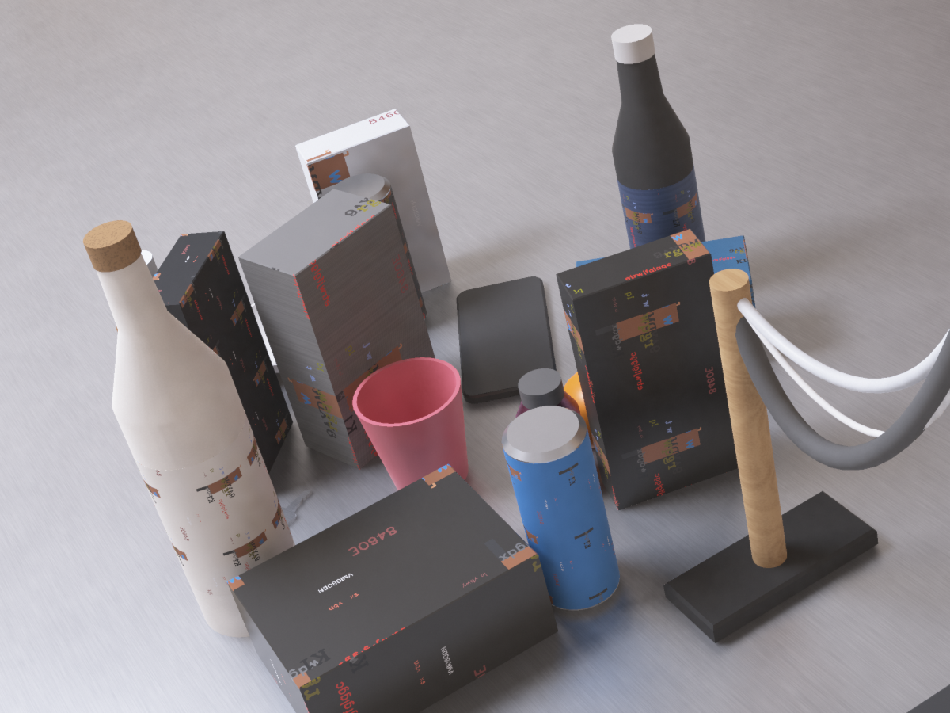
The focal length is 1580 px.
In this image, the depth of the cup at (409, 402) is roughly 116.8 cm.
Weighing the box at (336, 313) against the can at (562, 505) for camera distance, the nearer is the can.
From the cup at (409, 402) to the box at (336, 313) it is 9.0 cm.
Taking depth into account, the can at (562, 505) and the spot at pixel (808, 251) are 43.5 cm apart.
